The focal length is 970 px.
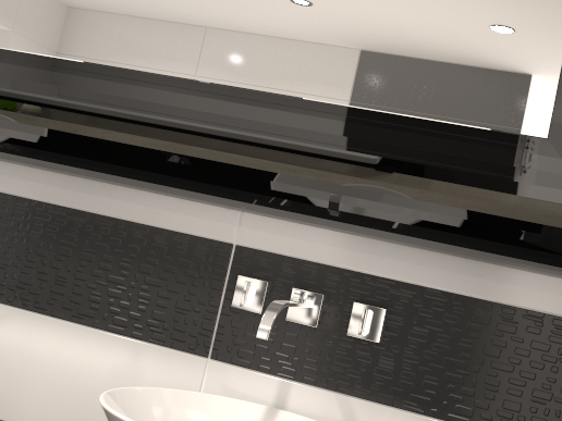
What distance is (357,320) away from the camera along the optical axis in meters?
2.21

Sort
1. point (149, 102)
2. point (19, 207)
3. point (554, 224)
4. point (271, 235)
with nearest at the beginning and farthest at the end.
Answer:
point (554, 224) < point (149, 102) < point (271, 235) < point (19, 207)

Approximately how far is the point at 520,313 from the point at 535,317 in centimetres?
3

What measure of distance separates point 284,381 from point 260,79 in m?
0.70

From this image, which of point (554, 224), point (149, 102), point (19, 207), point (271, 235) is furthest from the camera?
point (19, 207)

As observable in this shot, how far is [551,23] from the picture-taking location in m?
1.89

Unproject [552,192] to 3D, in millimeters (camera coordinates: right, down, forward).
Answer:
(531, -36, 1875)

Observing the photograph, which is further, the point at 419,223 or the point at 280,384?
the point at 280,384

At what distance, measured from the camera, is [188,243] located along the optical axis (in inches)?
93.3

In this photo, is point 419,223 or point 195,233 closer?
point 419,223

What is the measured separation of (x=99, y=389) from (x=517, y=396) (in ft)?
3.29

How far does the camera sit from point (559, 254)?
6.34ft

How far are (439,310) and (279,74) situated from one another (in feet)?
2.09

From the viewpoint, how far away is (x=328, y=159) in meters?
2.03

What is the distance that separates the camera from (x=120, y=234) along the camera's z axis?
243 centimetres

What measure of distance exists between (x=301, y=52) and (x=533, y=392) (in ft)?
2.90

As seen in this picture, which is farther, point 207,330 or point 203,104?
point 207,330

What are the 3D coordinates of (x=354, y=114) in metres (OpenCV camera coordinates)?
(0.15, -0.20, 2.01)

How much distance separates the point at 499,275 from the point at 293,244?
0.48 metres

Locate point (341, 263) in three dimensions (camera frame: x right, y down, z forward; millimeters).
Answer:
(141, 123, 2244)

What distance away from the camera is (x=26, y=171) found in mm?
2534

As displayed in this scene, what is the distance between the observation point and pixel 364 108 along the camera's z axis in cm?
200

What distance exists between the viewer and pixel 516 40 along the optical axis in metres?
1.91
